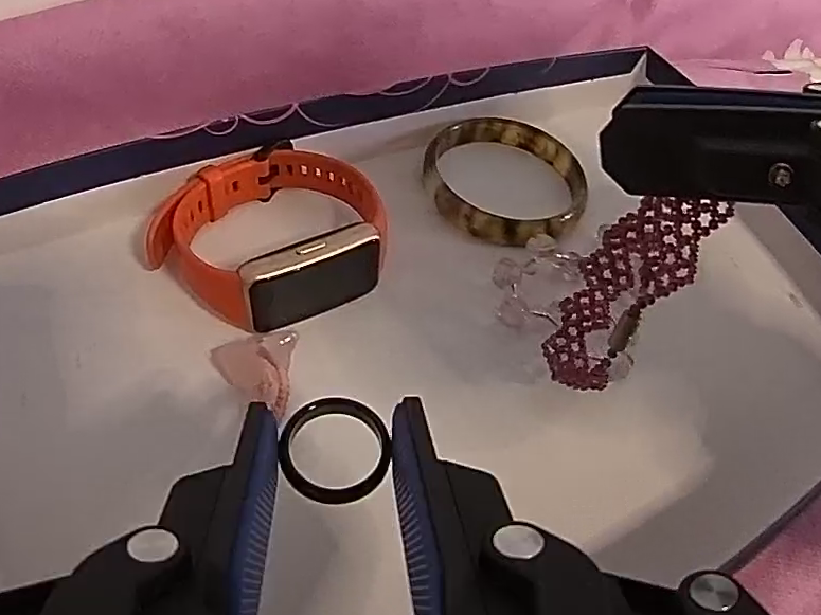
<question>To bring the orange watch to the white tray at 79,386, is the motion to the right or to the left in the image?</question>
<answer>left</answer>
<question>The orange watch remains still. In the picture, must the white tray at 79,386 travel down or up to get to it?</question>
<answer>up</answer>
<question>Is the orange watch narrow enough to fit between fingers that open to 100 mm?</question>
<answer>Yes</answer>
